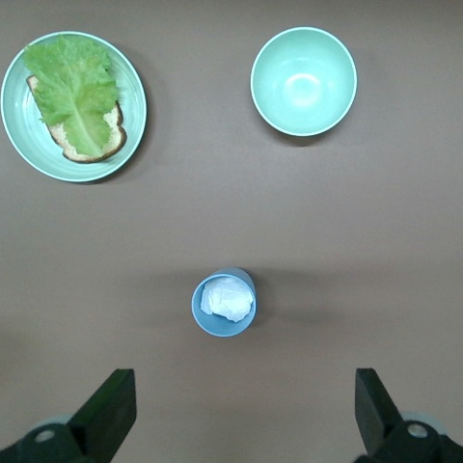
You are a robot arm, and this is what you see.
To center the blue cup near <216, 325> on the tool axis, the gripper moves 6.0 cm to the left and 8.2 cm down.
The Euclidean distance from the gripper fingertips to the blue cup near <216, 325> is 33.1 cm.
